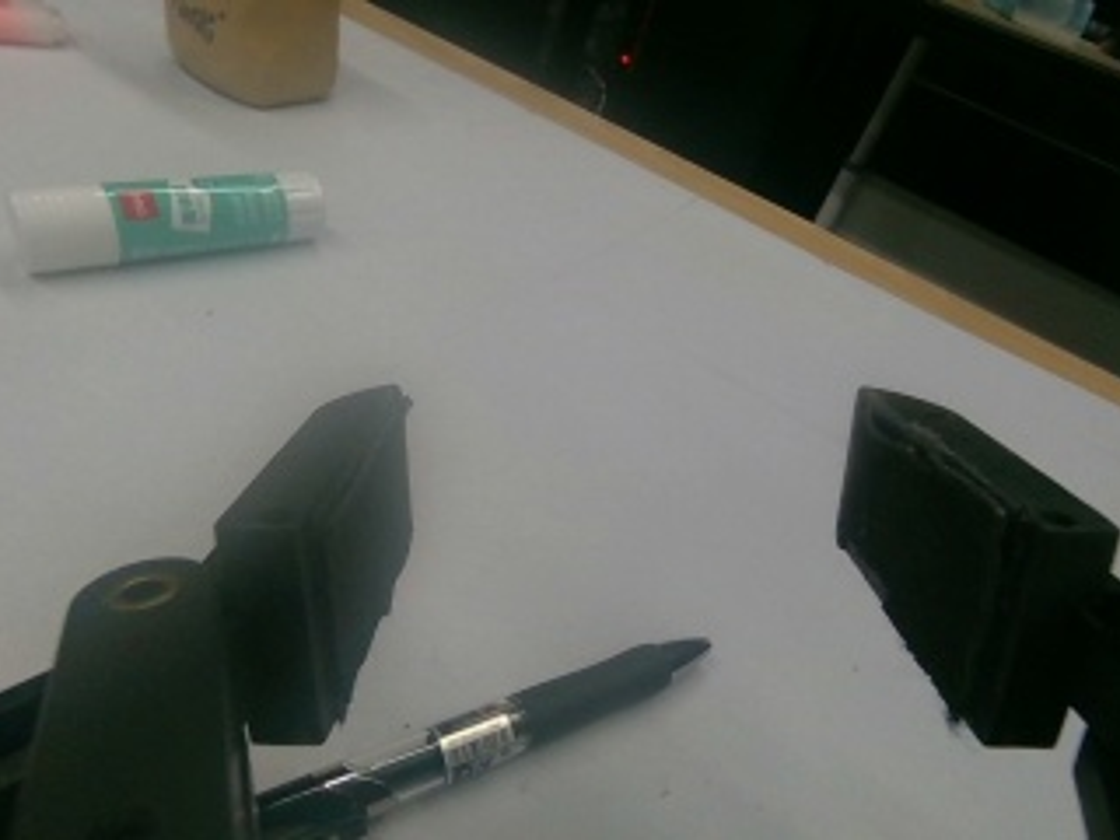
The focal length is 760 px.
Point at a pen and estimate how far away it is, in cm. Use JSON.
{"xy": [334, 799], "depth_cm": 14.1}
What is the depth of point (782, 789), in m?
0.173
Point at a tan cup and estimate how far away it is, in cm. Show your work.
Pixel: (253, 43)
Edges: (176, 54), (334, 54)
Size in pixels = 334 - 176 = 158 px
Real size ≈ 7.4 cm
Distance from the camera = focal length × real size / size in pixels = 760 × 7.4 / 158 = 35.6 cm
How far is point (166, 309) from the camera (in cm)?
24.1
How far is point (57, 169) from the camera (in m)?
0.285
